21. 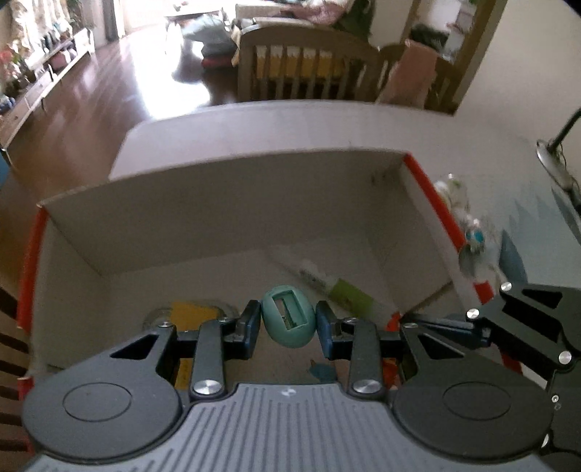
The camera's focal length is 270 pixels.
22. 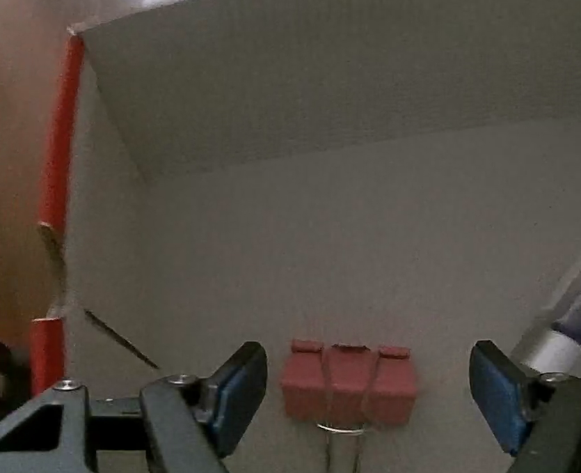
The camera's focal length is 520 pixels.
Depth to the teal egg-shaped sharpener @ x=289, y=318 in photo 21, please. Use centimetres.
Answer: The camera is 14.2 cm from the teal egg-shaped sharpener @ x=289, y=318 in photo 21.
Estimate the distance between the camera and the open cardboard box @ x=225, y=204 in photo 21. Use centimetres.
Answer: 19.1 cm.
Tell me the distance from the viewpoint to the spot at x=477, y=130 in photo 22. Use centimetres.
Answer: About 27.9 cm.
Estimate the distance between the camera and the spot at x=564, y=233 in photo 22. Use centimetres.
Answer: It's roughly 24.0 cm from the lens.
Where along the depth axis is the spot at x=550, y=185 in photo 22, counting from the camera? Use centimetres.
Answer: It's roughly 25.4 cm from the lens.
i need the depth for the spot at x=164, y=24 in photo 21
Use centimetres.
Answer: Depth: 198.7 cm.
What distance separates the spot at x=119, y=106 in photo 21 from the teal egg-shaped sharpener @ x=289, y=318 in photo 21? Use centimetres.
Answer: Roughly 227.0 cm.
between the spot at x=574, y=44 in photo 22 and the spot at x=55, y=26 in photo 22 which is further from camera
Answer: It's the spot at x=55, y=26 in photo 22.
